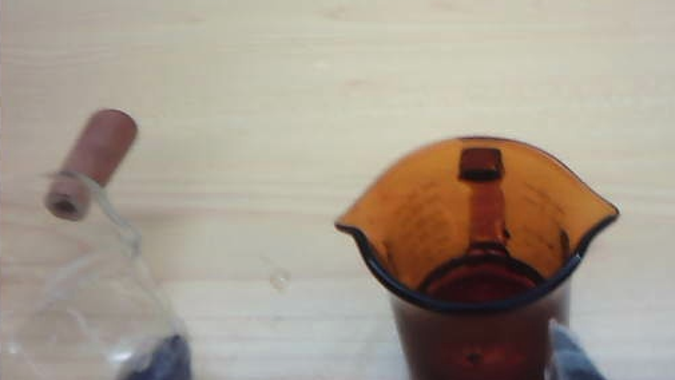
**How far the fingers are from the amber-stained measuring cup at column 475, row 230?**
9.8cm

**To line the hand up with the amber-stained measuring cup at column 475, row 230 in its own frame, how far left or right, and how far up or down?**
right by 2.2cm / down by 5.1cm

